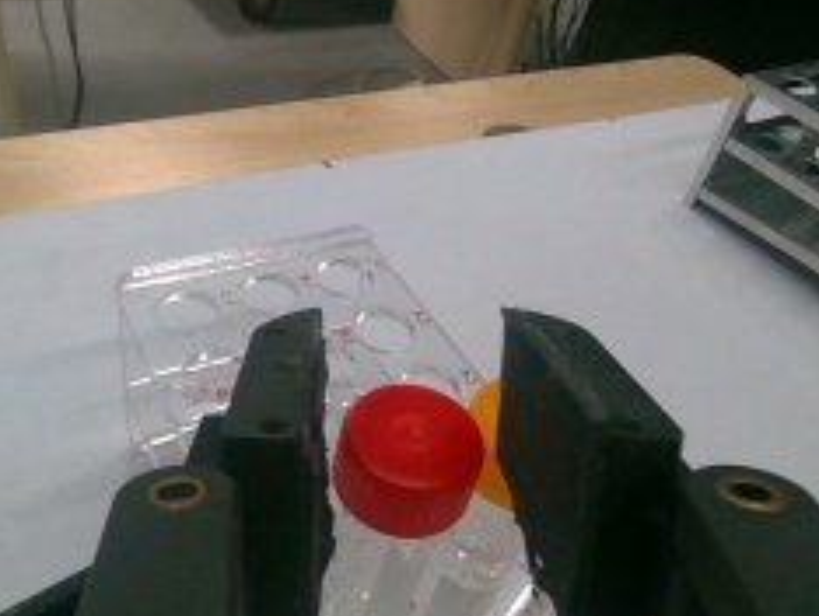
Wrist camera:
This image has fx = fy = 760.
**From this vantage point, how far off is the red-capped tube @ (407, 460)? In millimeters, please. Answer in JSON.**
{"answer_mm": 90}

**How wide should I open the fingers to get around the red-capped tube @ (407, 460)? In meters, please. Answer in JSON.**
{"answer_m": 0.017}

